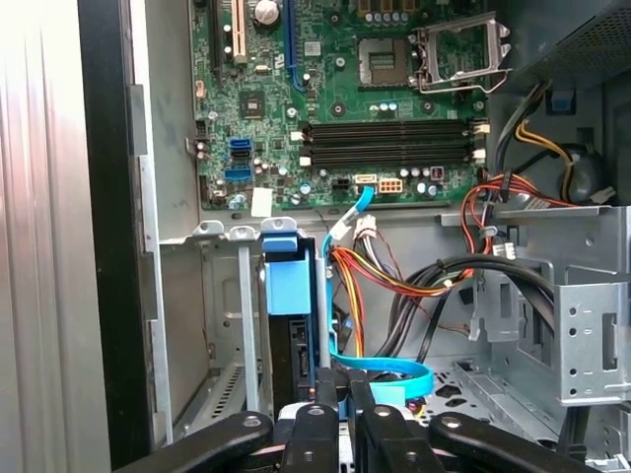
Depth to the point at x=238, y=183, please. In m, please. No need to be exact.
Depth: 0.33 m.
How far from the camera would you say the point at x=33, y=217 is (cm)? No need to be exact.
Looks like 35 cm.
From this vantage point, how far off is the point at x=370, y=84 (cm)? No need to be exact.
Around 33 cm.
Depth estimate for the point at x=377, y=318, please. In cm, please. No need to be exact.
It's about 36 cm away.
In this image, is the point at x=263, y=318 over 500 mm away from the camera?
No
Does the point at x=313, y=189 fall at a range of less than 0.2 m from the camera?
No
